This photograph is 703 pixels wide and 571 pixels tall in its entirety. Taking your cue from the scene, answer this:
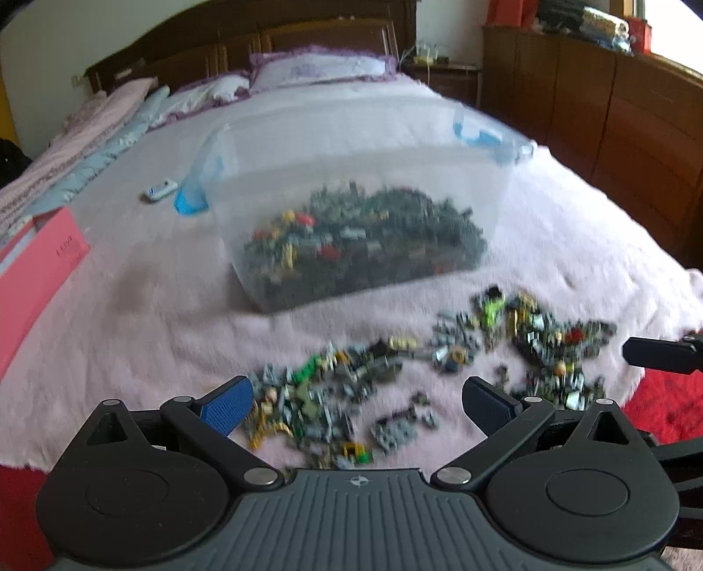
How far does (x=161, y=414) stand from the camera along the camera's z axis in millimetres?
79

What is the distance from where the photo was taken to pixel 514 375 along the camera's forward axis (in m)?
0.237

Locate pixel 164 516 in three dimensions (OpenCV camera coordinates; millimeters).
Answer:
(-34, 38, 41)

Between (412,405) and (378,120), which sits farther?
(378,120)

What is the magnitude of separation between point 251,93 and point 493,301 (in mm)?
1536

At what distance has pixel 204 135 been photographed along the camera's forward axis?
2.711ft

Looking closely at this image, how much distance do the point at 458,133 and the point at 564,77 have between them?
143.4 cm

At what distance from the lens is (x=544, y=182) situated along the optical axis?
0.463m

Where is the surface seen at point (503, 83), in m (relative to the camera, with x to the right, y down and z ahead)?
(0.879, -1.326, 1.543)

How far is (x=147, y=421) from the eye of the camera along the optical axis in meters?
0.077

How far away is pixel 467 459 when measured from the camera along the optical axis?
0.212 ft

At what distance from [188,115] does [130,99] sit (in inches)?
14.82

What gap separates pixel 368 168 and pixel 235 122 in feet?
0.653

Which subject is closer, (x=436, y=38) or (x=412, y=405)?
(x=412, y=405)

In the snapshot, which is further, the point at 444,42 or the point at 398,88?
the point at 444,42

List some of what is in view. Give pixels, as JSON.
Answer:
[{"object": "pink box", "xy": [35, 272]}, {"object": "wooden cabinet", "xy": [615, 110]}, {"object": "clear plastic bin", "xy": [440, 176]}]

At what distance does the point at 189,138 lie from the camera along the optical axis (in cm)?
83.9

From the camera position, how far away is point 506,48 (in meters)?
1.379
